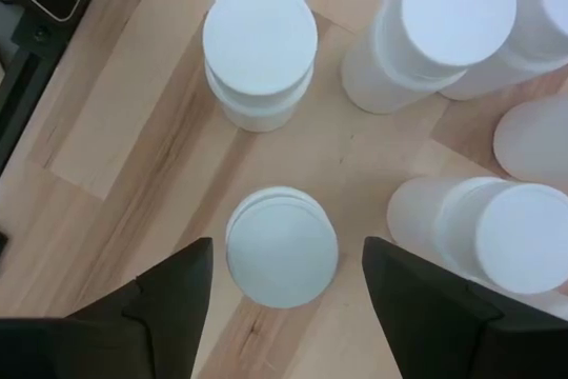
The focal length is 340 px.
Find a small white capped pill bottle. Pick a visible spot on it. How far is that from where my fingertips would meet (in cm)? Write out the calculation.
Where the fingertips would meet: pixel (290, 249), depth ≈ 10.9 cm
Small white capped pill bottle: pixel (282, 247), depth ≈ 10.7 cm
Forward = object depth − fingertip depth = 10.7 − 10.9 = -0.2 cm
Right of the fingertips ≈ -0.3 cm
Down from the fingertips ≈ -0.1 cm
Distance = √(forward² + right² + down²) = √((-0.2)² + (-0.3)² + (-0.1)²) = 0.4 cm
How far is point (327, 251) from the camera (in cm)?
10.7
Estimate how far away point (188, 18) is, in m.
0.173
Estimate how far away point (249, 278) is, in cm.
10.8
